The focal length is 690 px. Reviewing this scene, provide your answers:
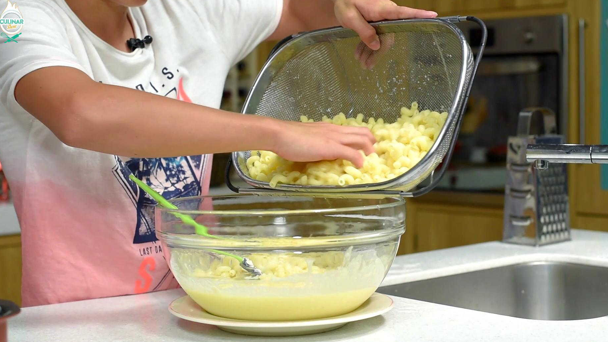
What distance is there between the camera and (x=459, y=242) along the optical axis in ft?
9.29

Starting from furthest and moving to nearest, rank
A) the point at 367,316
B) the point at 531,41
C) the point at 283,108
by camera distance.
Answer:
1. the point at 531,41
2. the point at 283,108
3. the point at 367,316

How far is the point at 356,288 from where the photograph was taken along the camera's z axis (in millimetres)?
814

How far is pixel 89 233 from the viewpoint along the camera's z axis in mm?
1135

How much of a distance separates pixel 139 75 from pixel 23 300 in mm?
434

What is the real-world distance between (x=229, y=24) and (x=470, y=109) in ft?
5.69

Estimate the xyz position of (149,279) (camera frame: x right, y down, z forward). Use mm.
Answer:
(-263, 185, 1170)

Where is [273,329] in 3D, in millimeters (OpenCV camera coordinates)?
(-36, 186, 805)

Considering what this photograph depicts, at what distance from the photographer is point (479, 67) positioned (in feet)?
9.15

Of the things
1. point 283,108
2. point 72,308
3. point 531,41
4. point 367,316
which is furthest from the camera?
point 531,41

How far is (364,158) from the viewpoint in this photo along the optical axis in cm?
92

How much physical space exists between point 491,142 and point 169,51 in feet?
6.05

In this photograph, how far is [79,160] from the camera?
3.65 feet

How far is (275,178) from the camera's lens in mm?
980

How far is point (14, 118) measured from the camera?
1090mm

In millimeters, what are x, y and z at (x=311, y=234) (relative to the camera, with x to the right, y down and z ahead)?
(8, 75, 809)

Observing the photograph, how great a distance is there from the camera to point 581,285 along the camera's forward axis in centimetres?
128

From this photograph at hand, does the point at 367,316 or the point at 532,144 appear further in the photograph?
the point at 532,144

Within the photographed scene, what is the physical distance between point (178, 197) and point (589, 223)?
6.27 ft

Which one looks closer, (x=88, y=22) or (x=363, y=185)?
(x=363, y=185)

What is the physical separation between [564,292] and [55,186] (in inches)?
37.1

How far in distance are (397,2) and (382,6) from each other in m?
2.12

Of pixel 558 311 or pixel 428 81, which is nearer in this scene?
pixel 428 81
